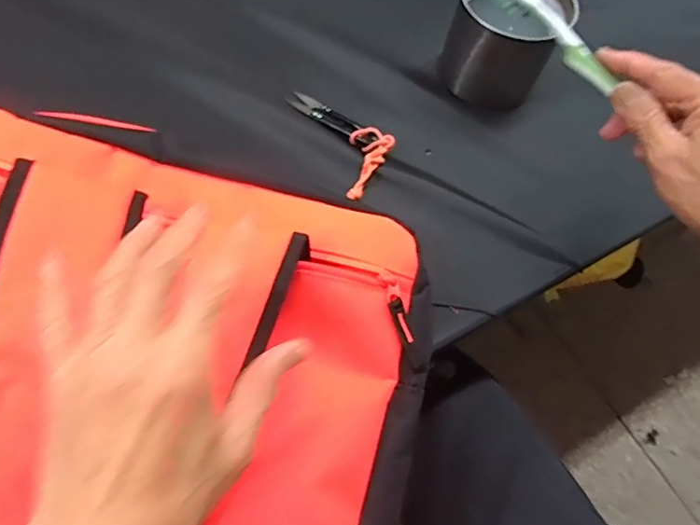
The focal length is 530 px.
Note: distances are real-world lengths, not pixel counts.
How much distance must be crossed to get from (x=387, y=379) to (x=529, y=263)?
176mm

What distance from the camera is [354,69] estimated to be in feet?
1.668

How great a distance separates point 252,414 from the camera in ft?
0.793

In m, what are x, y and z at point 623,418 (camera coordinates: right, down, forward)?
(0.583, 0.331, 1.186)

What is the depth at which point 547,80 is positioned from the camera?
499 millimetres

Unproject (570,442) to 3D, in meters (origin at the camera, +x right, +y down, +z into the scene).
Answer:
(0.457, 0.372, 1.150)

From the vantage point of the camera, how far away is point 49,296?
23.6 cm

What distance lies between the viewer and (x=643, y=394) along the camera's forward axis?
47.63 inches

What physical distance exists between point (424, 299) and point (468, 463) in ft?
0.647

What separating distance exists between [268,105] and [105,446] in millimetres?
367

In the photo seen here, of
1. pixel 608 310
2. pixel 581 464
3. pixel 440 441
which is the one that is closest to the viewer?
pixel 440 441

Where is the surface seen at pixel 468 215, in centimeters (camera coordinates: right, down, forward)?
(10.2, -4.1, 45.9)

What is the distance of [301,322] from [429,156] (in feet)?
0.730

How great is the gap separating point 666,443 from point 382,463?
1.082 metres

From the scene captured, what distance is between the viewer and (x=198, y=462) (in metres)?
0.215

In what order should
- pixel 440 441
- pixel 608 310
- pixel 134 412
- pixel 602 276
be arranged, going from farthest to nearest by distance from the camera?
1. pixel 608 310
2. pixel 602 276
3. pixel 440 441
4. pixel 134 412

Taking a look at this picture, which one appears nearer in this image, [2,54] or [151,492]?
[151,492]

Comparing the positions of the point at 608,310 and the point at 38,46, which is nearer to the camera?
the point at 38,46

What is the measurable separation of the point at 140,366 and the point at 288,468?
0.147 meters

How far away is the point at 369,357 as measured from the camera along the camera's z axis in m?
0.360

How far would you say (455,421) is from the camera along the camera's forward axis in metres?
0.503

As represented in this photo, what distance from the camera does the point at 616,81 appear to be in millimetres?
366

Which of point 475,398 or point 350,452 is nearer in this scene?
point 350,452
